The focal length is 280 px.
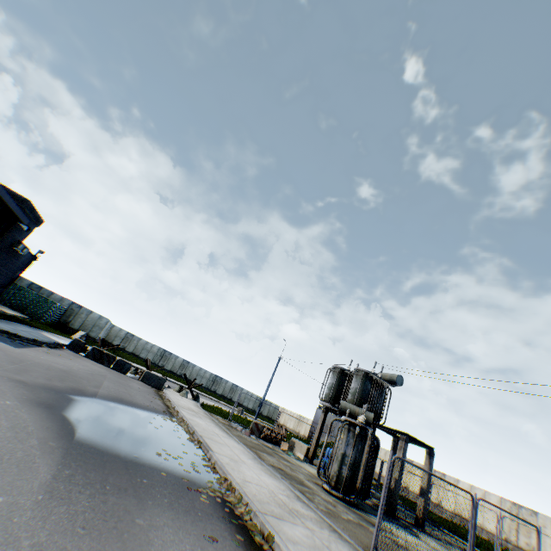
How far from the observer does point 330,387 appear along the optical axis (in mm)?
20234

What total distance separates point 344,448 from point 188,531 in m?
9.49

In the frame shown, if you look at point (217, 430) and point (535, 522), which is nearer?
point (217, 430)

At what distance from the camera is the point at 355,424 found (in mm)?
12234

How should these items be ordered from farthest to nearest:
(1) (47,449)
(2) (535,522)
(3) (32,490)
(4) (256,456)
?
(2) (535,522) > (4) (256,456) > (1) (47,449) > (3) (32,490)

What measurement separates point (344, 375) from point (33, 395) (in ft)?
59.8

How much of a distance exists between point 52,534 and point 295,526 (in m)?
4.82

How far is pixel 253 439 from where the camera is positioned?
16.6 m

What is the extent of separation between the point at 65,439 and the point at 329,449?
15626 mm

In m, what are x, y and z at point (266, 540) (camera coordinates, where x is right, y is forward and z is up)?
(-0.16, 5.00, -4.80)

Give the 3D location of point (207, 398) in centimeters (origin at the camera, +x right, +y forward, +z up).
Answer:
(-957, 3903, -1738)

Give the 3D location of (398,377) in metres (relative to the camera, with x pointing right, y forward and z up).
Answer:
(8.63, 19.39, -7.18)

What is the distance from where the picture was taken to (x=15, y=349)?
11.2 meters

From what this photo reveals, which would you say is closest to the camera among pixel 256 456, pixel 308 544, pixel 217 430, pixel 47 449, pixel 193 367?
pixel 47 449

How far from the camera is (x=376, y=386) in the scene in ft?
61.2

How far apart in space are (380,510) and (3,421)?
8.08 m

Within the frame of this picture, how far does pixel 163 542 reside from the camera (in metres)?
3.70

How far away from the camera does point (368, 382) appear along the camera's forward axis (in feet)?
60.4

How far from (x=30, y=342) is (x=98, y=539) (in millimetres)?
15588

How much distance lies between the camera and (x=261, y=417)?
48500 mm

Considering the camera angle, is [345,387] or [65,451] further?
[345,387]

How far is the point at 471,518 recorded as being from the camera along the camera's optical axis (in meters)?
7.89

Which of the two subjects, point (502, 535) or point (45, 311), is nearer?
point (502, 535)
